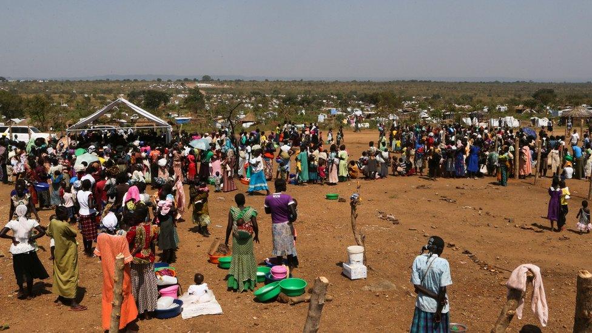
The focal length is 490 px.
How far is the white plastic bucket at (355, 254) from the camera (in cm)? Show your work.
Endpoints: (355, 245), (355, 263)
Actual span ≈ 29.8 cm
Span in the image = 263 - 245 = 18 px
Depth = focal length · actual span / span in the image = 490 · 29.8 / 18 = 811.2 cm
